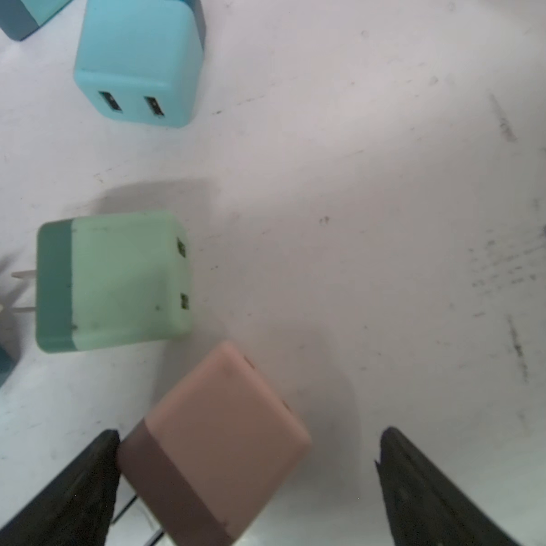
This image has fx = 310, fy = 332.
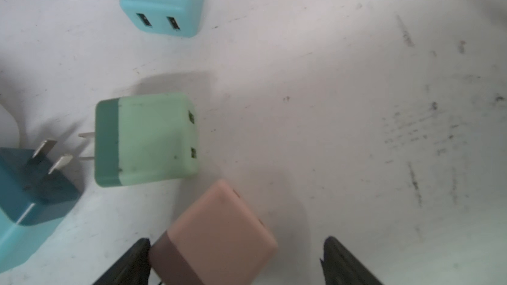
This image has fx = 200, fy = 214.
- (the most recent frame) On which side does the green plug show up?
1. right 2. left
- 2
